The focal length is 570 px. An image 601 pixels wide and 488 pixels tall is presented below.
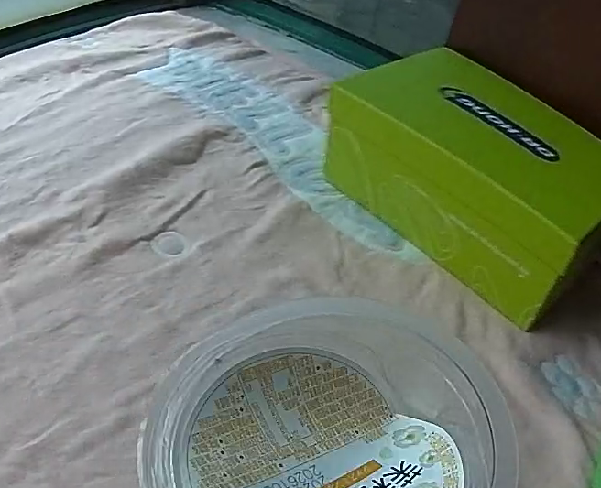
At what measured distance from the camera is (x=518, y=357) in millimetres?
340

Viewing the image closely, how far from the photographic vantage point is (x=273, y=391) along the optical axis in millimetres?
106

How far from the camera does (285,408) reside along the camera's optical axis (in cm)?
10.3

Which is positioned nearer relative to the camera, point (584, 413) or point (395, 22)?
point (584, 413)

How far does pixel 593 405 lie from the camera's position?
323 millimetres

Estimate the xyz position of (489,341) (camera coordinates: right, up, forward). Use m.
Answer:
(0.122, -0.061, 0.347)

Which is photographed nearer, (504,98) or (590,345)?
(590,345)

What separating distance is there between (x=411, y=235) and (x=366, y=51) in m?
0.371

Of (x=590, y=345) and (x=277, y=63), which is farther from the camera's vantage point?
(x=277, y=63)

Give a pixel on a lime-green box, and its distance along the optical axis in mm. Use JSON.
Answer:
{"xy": [478, 189], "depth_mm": 345}

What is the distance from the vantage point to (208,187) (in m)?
0.432

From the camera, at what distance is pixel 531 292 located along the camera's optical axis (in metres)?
0.344

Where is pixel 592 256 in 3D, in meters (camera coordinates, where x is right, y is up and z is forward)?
(0.216, -0.002, 0.382)

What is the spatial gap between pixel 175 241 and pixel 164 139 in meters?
0.130

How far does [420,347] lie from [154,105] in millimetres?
472

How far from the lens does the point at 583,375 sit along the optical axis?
34.2 cm

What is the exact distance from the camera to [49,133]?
471 mm

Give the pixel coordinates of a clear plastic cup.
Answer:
[332, 460]

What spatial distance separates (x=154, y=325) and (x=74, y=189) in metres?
0.155
